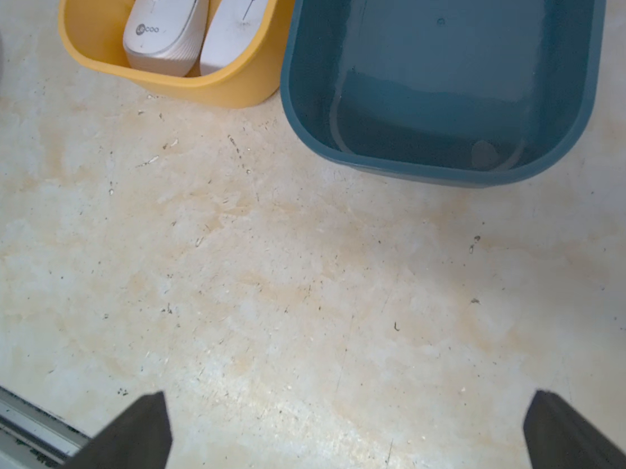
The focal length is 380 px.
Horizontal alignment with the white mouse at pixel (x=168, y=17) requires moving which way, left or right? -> Left
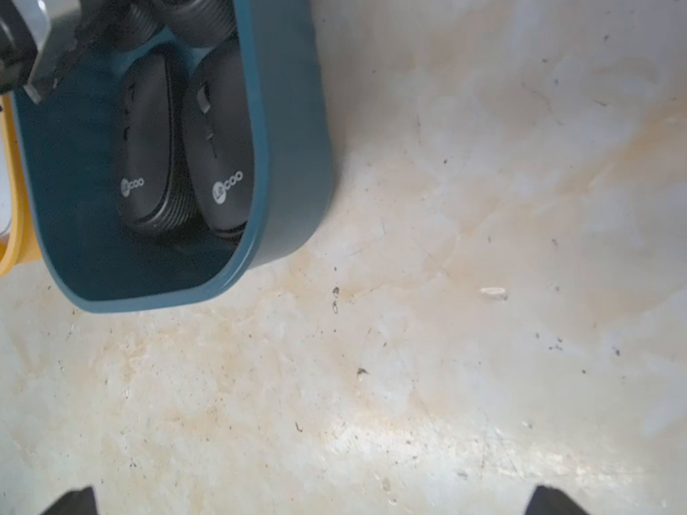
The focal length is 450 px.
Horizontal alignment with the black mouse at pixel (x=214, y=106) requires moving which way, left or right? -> Left
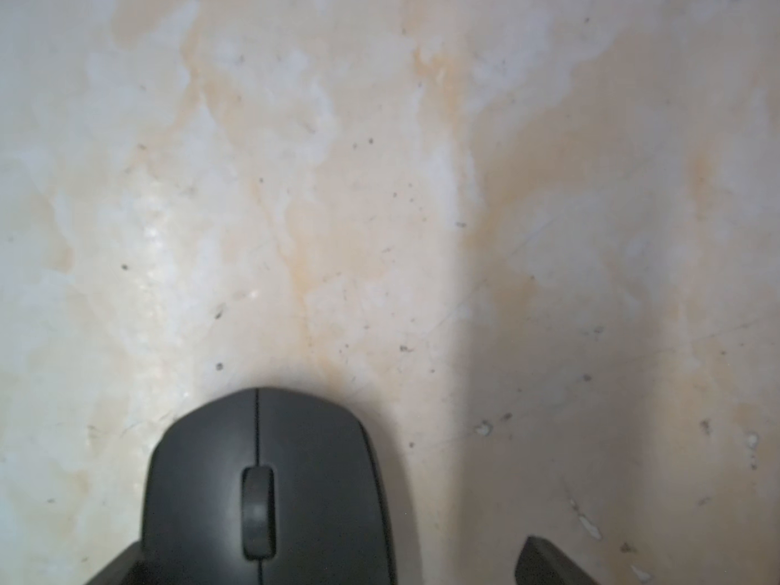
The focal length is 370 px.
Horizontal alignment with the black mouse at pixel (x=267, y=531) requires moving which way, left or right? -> Left
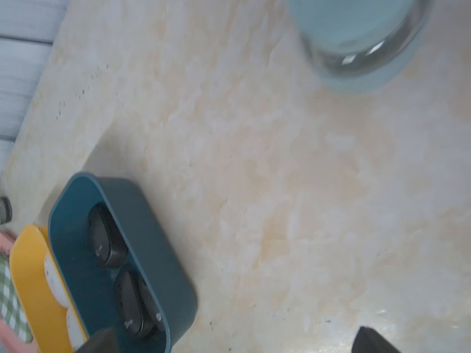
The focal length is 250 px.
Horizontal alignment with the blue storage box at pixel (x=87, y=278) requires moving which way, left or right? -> Left
